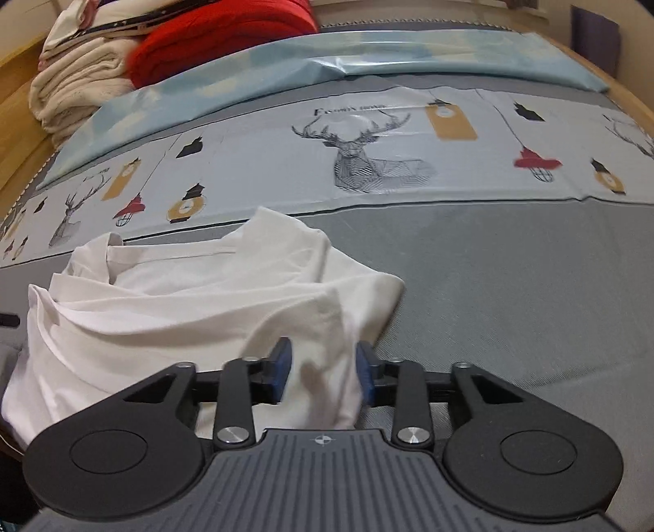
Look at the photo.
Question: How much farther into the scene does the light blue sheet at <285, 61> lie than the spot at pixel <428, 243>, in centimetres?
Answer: 33.0

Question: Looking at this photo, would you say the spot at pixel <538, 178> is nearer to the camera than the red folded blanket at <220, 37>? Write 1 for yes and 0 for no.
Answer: 1

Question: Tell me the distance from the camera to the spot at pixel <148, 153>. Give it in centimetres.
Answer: 54.2

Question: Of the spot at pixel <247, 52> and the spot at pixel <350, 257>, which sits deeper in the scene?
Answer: spot at pixel <247, 52>

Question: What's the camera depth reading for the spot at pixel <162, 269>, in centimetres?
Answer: 31.5

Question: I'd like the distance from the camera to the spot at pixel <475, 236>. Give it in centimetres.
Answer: 26.7

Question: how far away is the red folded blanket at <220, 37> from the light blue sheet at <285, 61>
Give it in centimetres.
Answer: 21.5

